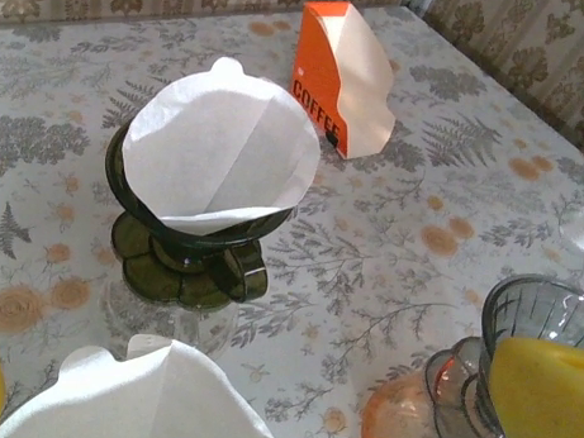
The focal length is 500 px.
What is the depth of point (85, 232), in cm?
42.9
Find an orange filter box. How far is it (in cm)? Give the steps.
Location: (342, 70)
Endpoints: (343, 3), (343, 156)
Size in pixels = 156 - 3 = 153 px
Physical size: about 16.9 cm
Distance from the camera = focal length * physical size / size in pixels = 500 * 16.9 / 153 = 55.2 cm
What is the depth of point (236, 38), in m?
0.703
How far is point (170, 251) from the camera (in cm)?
30.2
